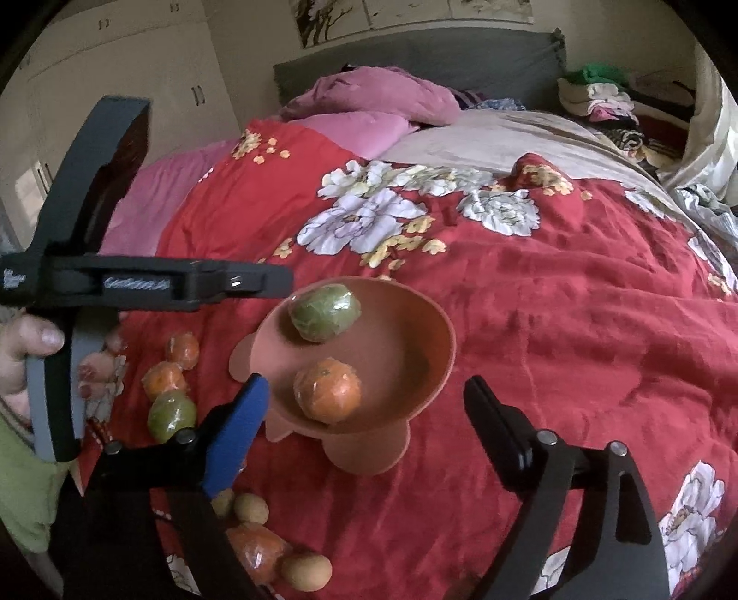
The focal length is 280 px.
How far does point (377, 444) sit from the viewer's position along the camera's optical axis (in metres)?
0.133

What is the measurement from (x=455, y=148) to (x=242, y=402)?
70.2 cm

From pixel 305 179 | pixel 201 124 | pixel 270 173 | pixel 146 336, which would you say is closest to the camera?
pixel 146 336

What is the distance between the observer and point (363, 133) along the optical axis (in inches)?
22.45

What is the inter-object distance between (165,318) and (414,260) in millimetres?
306

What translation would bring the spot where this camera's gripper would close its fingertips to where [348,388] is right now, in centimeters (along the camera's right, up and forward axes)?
(-1.1, -1.1, 2.6)

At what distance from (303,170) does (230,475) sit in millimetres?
461

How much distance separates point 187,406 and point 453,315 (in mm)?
221

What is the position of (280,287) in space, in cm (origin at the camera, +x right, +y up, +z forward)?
(-4.8, 0.9, 15.5)

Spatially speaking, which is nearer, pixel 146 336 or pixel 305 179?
pixel 146 336

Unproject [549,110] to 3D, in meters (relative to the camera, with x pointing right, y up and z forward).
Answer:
(1.147, 1.207, 1.164)

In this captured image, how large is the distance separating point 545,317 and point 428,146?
62.4 cm

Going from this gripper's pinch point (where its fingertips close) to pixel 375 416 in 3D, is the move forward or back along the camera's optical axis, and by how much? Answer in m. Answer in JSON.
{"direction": "forward", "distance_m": 0.028}

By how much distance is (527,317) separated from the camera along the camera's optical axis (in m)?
0.182

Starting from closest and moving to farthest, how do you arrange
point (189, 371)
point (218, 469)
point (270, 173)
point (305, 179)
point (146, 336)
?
1. point (218, 469)
2. point (189, 371)
3. point (146, 336)
4. point (270, 173)
5. point (305, 179)

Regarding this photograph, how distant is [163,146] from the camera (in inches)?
62.07

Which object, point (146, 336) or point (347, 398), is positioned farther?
point (146, 336)

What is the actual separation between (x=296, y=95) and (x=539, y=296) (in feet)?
7.514

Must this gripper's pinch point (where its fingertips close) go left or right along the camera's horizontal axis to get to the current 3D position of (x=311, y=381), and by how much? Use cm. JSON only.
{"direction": "left", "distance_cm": 3.2}

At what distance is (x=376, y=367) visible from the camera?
19.3cm

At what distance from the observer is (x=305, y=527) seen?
12.1cm

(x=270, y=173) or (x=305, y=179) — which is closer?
(x=270, y=173)

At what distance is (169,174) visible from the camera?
37.7cm

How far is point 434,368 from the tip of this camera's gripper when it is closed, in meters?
0.057

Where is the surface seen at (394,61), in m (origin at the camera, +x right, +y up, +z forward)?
(0.189, 1.566, 1.318)

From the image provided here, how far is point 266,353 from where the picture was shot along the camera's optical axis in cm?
21.4

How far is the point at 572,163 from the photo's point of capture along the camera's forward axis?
45.1 cm
